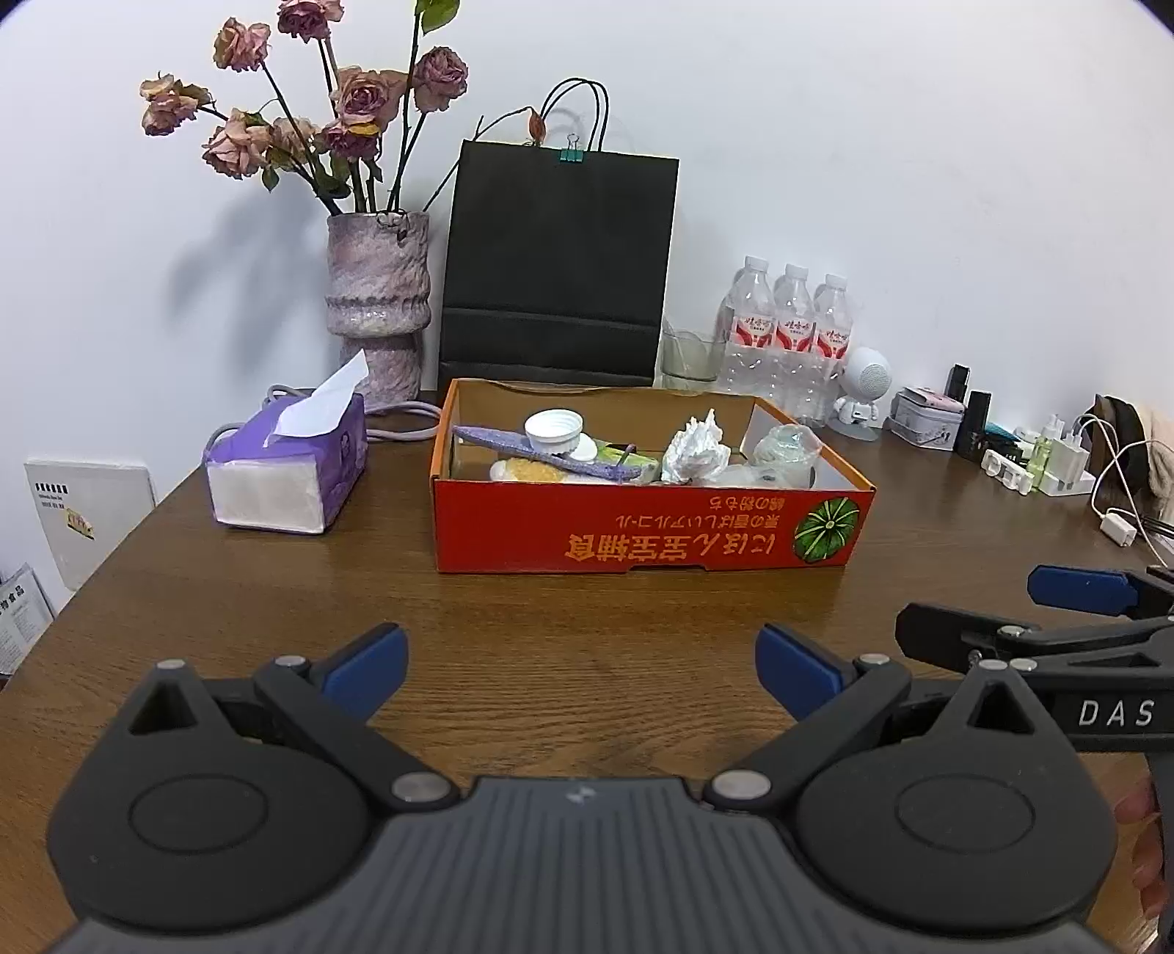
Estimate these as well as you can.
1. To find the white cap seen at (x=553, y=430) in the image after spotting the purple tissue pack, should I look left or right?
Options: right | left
right
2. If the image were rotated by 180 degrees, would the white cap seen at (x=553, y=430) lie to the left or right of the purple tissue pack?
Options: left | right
left
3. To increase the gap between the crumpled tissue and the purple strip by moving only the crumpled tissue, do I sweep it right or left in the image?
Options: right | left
right
